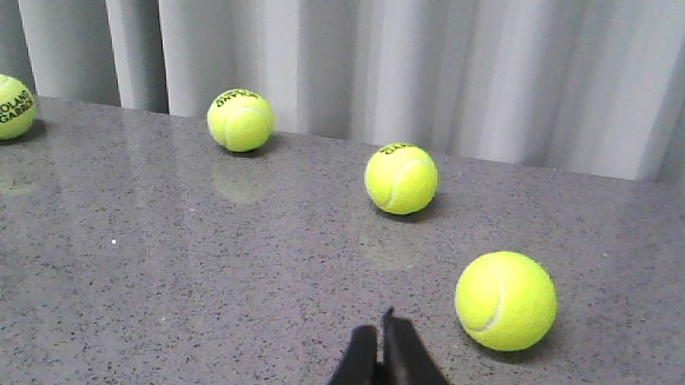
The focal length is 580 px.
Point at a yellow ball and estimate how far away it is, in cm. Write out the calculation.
Location: (507, 299)
Endpoints: (455, 300), (557, 300)
Apparent size = 557 - 455 = 102 px
True size ≈ 6.6 cm
Distance = focal length · true size / apparent size = 580 · 6.6 / 102 = 37.5 cm
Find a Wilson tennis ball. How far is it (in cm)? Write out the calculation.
Location: (239, 117)
Endpoints: (217, 97), (263, 142)
Apparent size = √((263 - 217)² + (142 - 97)²) = 64 px
True size ≈ 6.6 cm
Distance = focal length · true size / apparent size = 580 · 6.6 / 64 = 59.8 cm
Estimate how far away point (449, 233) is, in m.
0.53
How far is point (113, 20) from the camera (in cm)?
67.4
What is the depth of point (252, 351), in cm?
38.5
